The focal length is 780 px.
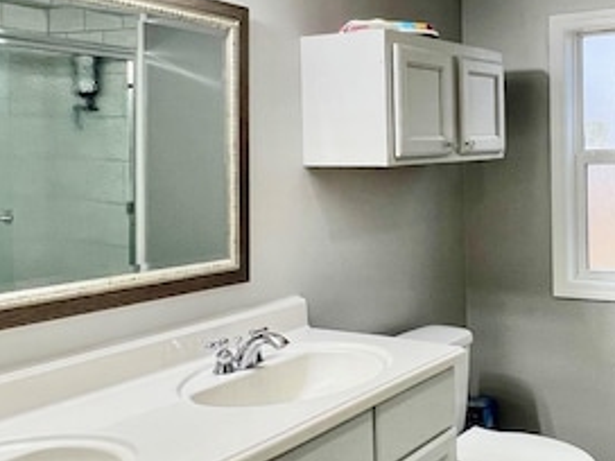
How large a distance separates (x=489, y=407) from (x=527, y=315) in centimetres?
41

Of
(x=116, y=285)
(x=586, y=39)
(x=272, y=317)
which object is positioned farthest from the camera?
(x=586, y=39)

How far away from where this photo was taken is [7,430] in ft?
5.60

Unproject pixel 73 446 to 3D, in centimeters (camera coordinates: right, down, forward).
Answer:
(-43, 41, 161)

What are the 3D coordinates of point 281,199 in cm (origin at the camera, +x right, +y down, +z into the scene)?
(-7, -10, 249)

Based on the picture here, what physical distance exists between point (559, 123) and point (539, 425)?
1.27 m

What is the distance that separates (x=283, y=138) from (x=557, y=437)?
173 cm

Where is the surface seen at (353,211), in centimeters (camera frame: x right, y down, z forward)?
(17, -7, 277)

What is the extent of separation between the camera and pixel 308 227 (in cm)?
259

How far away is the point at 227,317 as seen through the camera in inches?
89.5

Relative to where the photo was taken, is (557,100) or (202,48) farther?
(557,100)

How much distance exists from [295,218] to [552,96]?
4.18 ft

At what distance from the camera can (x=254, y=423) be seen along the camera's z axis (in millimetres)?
1654

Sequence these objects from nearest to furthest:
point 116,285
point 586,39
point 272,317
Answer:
1. point 116,285
2. point 272,317
3. point 586,39

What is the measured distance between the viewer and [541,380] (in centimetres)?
320

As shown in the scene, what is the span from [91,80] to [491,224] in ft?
6.20

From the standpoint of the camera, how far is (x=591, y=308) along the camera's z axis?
304 cm

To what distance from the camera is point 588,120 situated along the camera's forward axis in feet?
10.0

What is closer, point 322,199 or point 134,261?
point 134,261

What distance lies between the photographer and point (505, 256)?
327 centimetres

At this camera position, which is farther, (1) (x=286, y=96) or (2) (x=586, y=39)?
(2) (x=586, y=39)

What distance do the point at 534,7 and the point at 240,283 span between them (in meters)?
1.71

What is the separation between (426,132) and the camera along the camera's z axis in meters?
2.51
